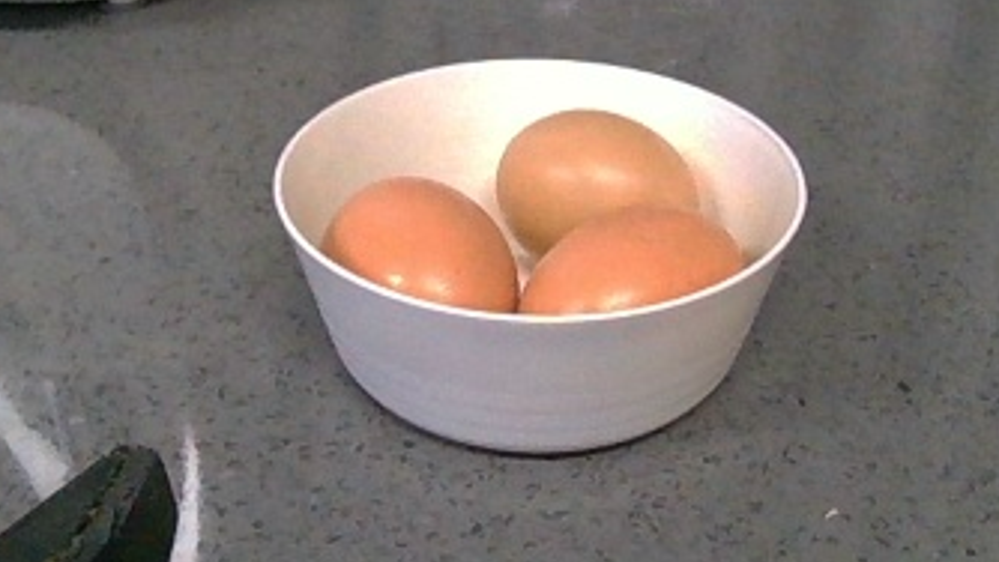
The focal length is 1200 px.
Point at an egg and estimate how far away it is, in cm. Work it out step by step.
Pixel: (411, 234)
Endpoints: (339, 210), (515, 269)
Size in the image = √((515 − 339)² + (269 − 210)²) = 186 px
Real size ≈ 4.1 cm
Distance = focal length × real size ÷ size in the image = 1200 × 4.1 ÷ 186 = 26.5 cm
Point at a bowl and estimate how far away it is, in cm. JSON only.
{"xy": [486, 381], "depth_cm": 23.5}
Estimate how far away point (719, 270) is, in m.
0.250
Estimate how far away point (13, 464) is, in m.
0.252
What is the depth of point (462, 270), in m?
0.250
